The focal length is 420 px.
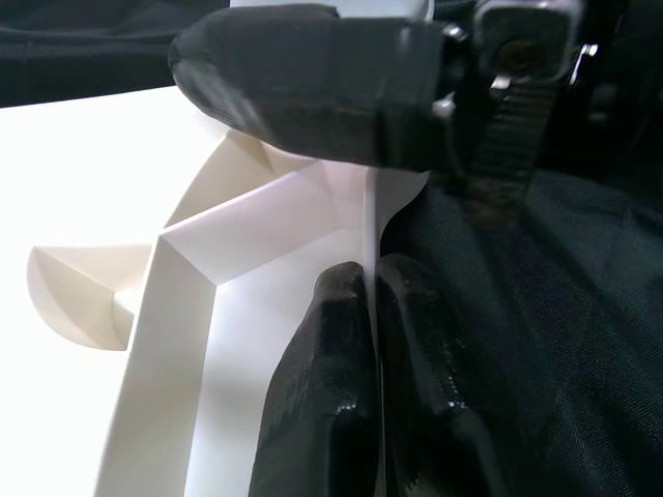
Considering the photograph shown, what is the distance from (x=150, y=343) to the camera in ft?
0.356

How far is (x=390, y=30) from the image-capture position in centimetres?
6.2

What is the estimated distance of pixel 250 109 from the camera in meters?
0.069

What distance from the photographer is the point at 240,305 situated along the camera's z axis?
0.132m

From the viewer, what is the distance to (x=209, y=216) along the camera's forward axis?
0.407ft

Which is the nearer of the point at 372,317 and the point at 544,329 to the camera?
the point at 372,317

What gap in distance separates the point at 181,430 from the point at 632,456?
12.2 cm

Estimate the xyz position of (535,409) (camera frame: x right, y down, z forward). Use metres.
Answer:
(0.058, 0.048, 0.123)

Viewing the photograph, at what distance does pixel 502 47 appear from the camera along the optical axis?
0.065m

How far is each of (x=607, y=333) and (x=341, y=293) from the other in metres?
0.105

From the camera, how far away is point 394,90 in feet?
0.199

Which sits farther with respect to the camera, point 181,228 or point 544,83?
point 181,228

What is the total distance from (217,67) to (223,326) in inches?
3.31

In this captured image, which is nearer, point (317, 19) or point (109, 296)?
point (317, 19)

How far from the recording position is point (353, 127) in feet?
0.216

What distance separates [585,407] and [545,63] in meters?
0.105

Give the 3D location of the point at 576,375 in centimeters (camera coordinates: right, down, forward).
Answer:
(7.3, 3.9, 12.8)

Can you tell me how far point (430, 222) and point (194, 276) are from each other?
0.081 metres

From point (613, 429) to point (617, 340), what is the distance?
27 millimetres

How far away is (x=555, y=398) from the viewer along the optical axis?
0.410ft

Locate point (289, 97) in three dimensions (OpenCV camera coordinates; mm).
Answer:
(-7, -23, 64)
